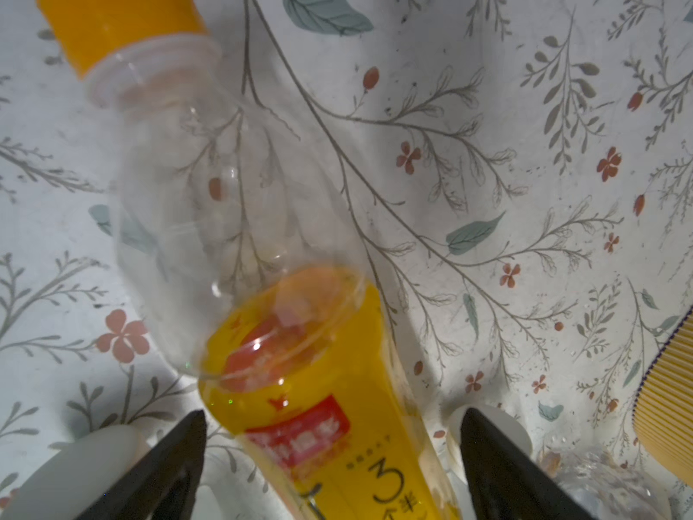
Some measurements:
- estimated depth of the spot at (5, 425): 4.0 inches
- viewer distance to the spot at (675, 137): 7.1 inches
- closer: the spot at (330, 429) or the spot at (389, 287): the spot at (330, 429)
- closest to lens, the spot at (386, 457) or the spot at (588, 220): the spot at (386, 457)
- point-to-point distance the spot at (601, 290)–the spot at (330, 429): 8.1 inches
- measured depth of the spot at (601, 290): 7.6 inches
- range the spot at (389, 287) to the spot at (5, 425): 6.3 inches
